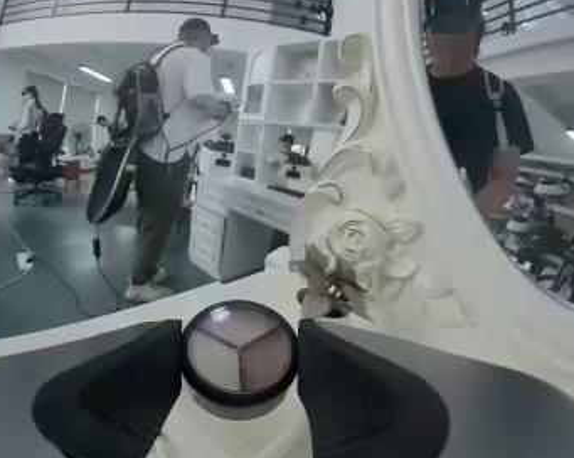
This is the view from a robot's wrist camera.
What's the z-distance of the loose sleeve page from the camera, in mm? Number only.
no loose sleeve page visible
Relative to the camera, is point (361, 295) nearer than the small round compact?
nope
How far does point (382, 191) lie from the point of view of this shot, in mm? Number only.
265
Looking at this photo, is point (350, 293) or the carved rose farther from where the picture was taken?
carved rose
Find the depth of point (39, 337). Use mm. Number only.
227
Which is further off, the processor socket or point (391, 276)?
not in frame
